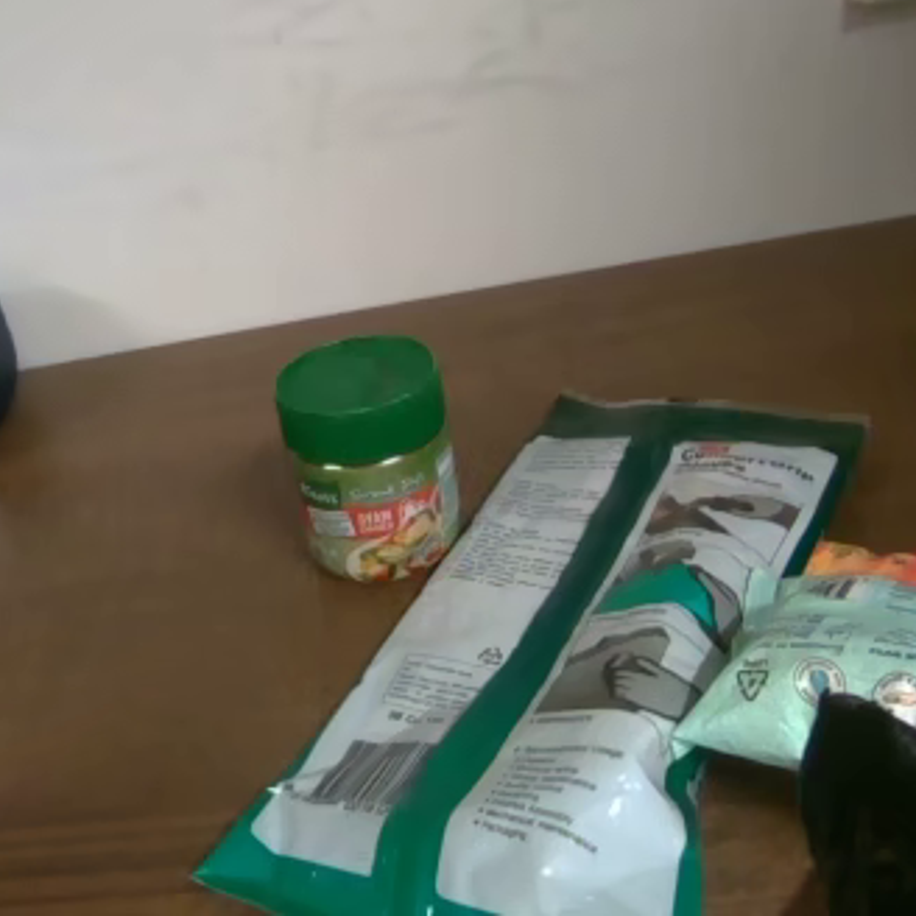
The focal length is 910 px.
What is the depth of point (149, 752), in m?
0.318
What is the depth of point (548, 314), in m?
0.573
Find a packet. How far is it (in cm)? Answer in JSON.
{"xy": [490, 788], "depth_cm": 24.3}
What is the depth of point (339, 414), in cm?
33.3
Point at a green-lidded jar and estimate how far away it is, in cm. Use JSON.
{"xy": [358, 389], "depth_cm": 34.7}
